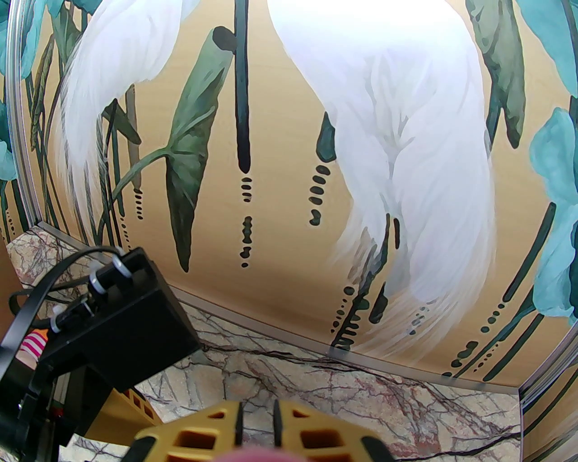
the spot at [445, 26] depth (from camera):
18.7 cm
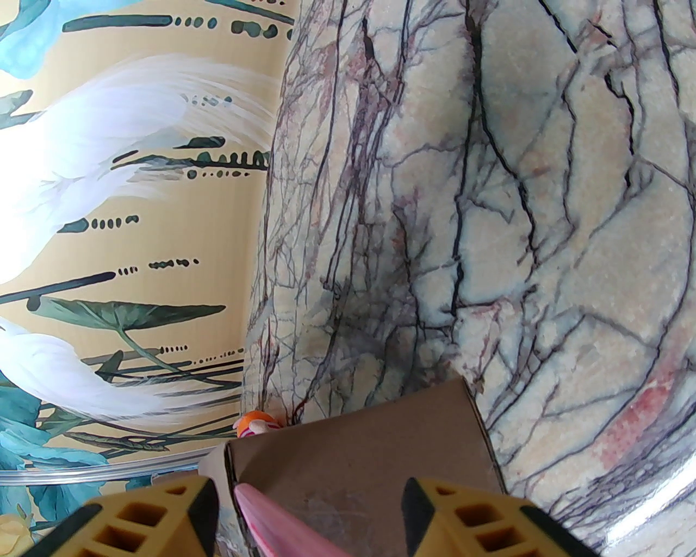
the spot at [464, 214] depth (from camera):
21.7 cm
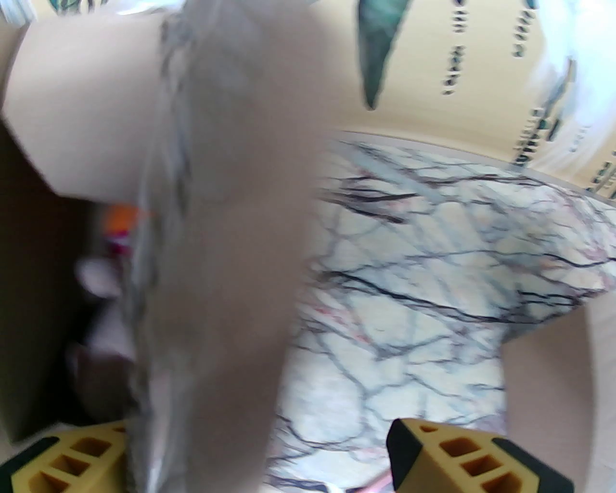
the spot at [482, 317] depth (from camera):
30.0 cm
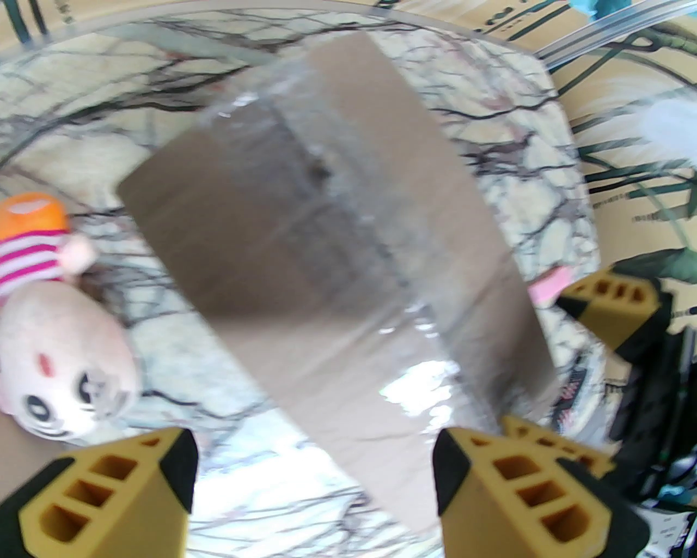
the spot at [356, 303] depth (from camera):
13.4 cm
